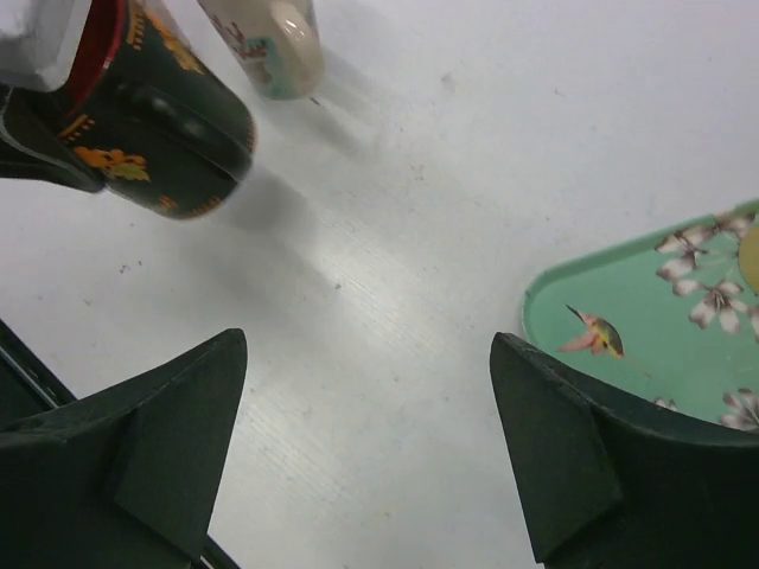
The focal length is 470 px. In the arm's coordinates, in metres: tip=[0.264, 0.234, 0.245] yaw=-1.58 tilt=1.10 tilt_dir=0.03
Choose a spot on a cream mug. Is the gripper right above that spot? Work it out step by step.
Cream mug: pixel (269, 34)
Where the gripper would land: (395, 374)
Gap right in the image ≈ -0.091 m
Gap up in the image ≈ 0.253 m
Image right, in the arm's axes = (cos(yaw), sin(yaw)) = (cos(-1.58), sin(-1.58)) = (-0.009, -1.000)
Image up, in the arm's axes = (-sin(yaw), cos(yaw)) = (1.000, -0.009)
Move = gap right * image right + gap up * image up = -0.091 * (-0.009, -1.000) + 0.253 * (1.000, -0.009) = (0.254, 0.089) m
Target = tip + move = (0.264, 0.234) + (0.254, 0.089) = (0.518, 0.323) m
Distance to move = sqrt(0.254^2 + 0.089^2) = 0.269 m
Lined up (within 0.02 m)? 0.269 >= 0.02, so no
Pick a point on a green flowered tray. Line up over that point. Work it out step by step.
Green flowered tray: pixel (652, 314)
Where the gripper would land: (395, 374)
Gap right in the image ≈ 0.213 m
Gap up in the image ≈ 0.046 m
Image right, in the arm's axes = (cos(yaw), sin(yaw)) = (cos(-1.58), sin(-1.58)) = (-0.009, -1.000)
Image up, in the arm's axes = (-sin(yaw), cos(yaw)) = (1.000, -0.009)
Move = gap right * image right + gap up * image up = 0.213 * (-0.009, -1.000) + 0.046 * (1.000, -0.009) = (0.044, -0.213) m
Target = tip + move = (0.264, 0.234) + (0.044, -0.213) = (0.308, 0.021) m
Distance to move = sqrt(0.044^2 + (-0.213)^2) = 0.217 m
Already lined up (within 0.02 m)? 0.217 >= 0.02, so no
